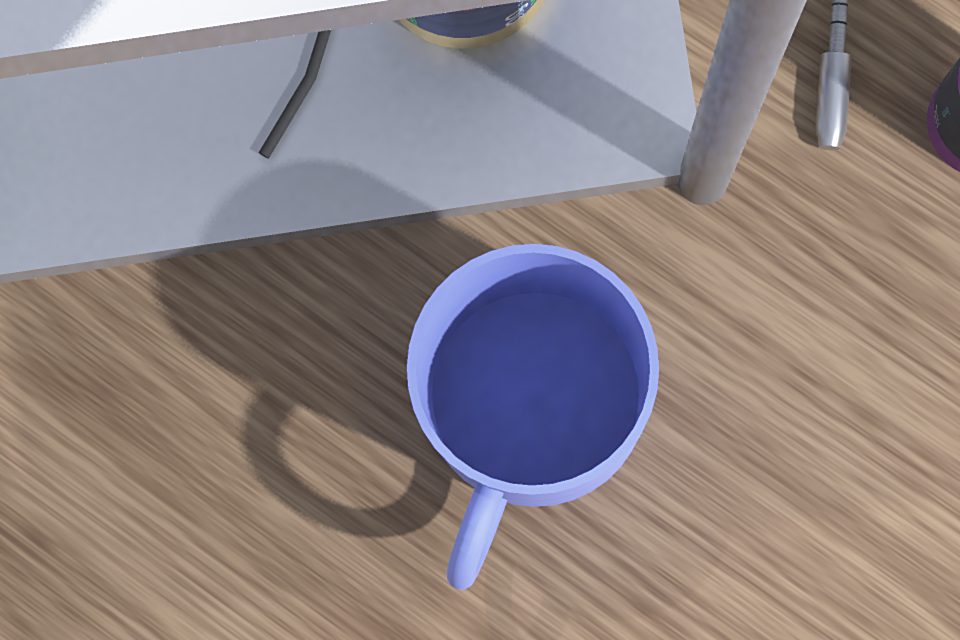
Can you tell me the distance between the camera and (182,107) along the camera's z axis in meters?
0.760

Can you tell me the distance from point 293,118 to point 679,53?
0.500 feet

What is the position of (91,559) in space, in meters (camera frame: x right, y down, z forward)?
(-0.151, 0.093, 0.754)

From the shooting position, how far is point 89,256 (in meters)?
0.753

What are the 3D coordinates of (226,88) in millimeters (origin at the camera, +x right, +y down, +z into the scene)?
(-99, -91, 761)

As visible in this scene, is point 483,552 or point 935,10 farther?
point 935,10

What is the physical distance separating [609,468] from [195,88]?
9.19 inches

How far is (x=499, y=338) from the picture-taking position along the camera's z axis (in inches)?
29.77

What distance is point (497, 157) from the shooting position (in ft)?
2.469

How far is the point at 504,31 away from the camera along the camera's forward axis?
2.458 ft

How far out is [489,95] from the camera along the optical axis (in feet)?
2.481

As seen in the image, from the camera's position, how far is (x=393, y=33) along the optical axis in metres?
0.761

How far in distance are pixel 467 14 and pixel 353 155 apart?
0.254 ft

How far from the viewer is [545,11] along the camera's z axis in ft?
2.493

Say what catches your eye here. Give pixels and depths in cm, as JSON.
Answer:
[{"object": "plug", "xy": [834, 83], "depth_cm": 75.7}]

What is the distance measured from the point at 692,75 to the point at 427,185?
11.6cm
